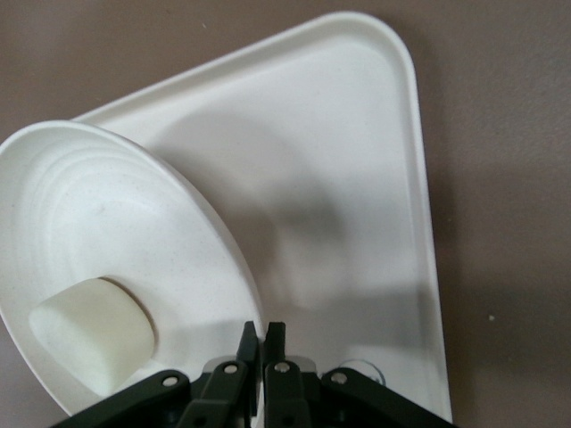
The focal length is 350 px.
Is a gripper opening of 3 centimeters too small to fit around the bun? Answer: yes
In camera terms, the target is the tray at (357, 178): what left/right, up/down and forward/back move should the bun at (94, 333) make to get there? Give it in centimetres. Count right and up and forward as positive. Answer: (13.4, 7.9, -3.0)
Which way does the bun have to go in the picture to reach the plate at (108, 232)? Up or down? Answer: up
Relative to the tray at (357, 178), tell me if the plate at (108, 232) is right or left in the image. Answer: left
